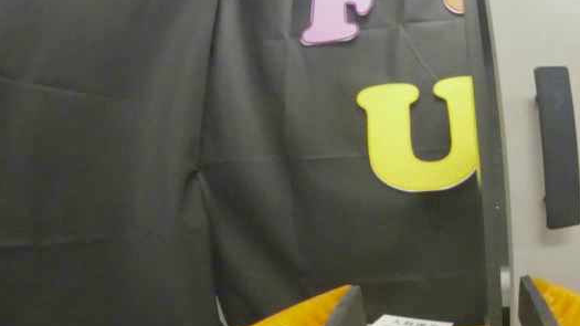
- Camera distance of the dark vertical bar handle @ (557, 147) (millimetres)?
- 272 mm or so.
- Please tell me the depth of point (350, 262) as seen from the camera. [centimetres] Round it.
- The camera is 102 cm from point (350, 262).
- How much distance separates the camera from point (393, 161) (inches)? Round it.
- Close to 37 in.
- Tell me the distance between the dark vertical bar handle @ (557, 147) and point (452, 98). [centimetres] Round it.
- They're about 65 cm apart.
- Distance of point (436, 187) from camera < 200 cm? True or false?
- True
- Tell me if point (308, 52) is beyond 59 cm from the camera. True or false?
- True
